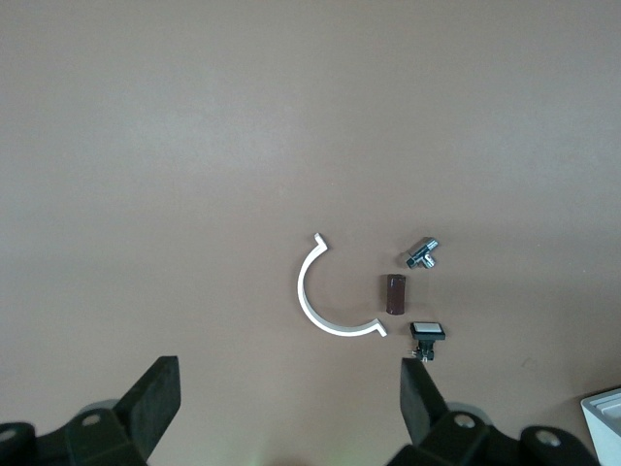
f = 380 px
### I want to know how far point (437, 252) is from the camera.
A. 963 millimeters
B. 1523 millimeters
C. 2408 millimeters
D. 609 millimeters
D

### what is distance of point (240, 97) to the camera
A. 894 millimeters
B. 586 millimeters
B

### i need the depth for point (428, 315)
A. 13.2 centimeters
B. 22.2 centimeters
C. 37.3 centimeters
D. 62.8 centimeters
D

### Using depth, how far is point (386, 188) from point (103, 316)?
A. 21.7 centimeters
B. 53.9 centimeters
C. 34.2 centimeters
B

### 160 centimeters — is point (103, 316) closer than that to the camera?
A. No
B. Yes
B

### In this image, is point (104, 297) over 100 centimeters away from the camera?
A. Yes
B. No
B

